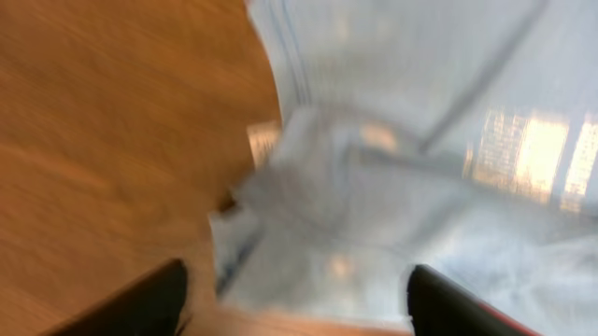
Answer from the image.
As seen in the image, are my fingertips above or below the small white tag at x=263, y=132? below
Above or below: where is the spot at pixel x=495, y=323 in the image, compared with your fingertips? below
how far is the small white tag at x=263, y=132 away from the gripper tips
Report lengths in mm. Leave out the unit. 126
